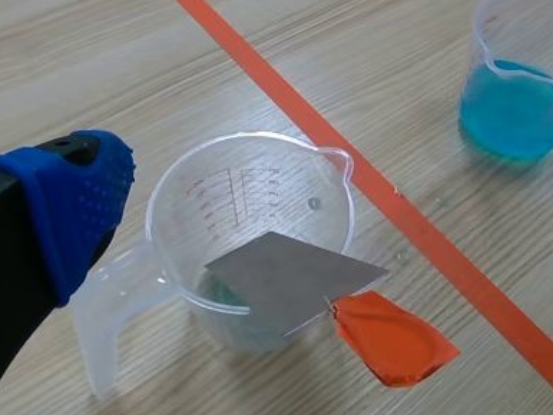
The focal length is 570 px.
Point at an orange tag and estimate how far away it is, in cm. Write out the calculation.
Location: (400, 348)
Edges: (364, 360), (411, 313)
Span in the image = √((411 − 364)² + (360 − 313)²) = 66 px
Physical span ≈ 1.8 cm
Depth = focal length × physical span ÷ span in the image = 570 × 1.8 ÷ 66 = 15.5 cm
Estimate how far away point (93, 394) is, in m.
0.286
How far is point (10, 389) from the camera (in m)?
0.287
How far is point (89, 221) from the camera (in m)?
0.099
